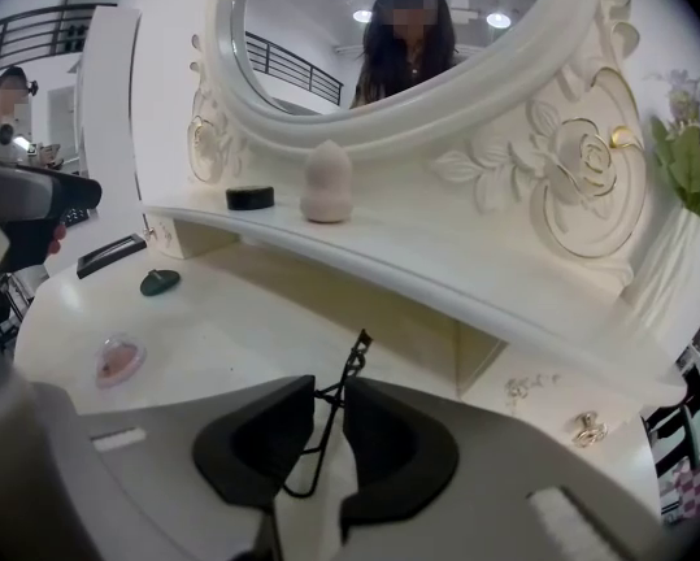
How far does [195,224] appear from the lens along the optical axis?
24.4 cm

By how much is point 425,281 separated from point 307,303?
142 mm

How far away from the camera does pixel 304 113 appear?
206mm

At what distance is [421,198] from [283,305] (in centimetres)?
17.7

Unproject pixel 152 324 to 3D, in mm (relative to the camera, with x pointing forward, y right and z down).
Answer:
(141, -199, 45)

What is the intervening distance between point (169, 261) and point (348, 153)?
0.313 meters

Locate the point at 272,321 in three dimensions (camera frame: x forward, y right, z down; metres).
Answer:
(0.175, -0.074, 0.039)

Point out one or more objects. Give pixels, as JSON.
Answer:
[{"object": "black eyelash curler", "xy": [356, 351]}]

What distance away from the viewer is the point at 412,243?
0.128 m

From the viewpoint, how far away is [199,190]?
0.305 metres

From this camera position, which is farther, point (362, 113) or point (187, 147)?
point (187, 147)

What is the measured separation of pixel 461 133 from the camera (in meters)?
0.133

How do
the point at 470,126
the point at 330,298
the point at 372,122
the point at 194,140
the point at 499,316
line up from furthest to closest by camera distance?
the point at 194,140, the point at 330,298, the point at 372,122, the point at 470,126, the point at 499,316

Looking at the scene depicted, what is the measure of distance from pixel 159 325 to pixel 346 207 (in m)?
0.212

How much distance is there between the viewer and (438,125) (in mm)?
133

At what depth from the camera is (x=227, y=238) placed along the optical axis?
0.996ft

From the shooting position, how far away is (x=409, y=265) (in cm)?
9.7

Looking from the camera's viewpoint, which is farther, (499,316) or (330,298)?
(330,298)
